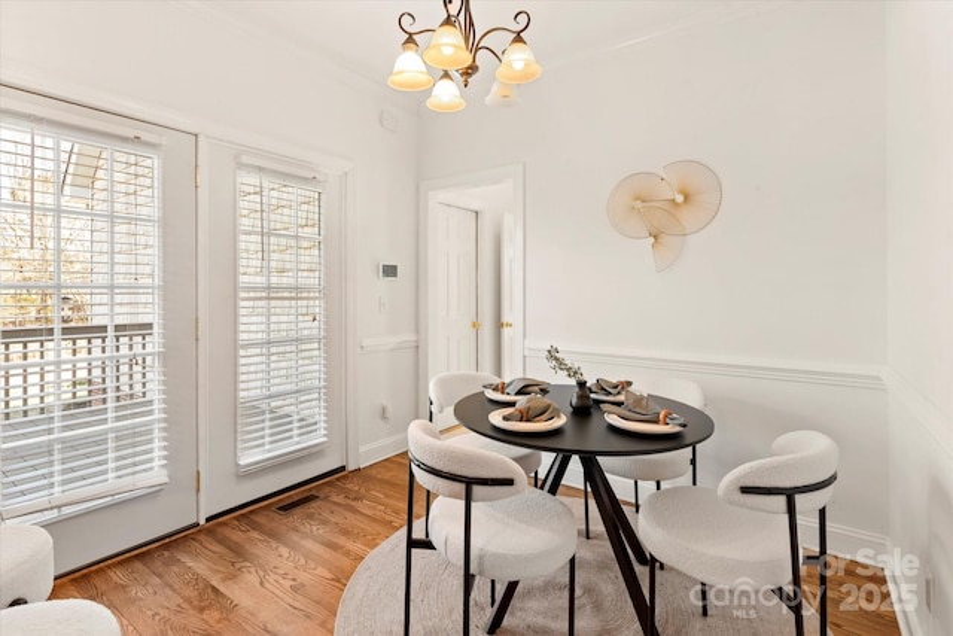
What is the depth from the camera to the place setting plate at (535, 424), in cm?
174.5
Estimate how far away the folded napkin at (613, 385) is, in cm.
232.2
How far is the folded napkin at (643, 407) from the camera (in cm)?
186.1
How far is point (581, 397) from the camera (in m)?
2.078
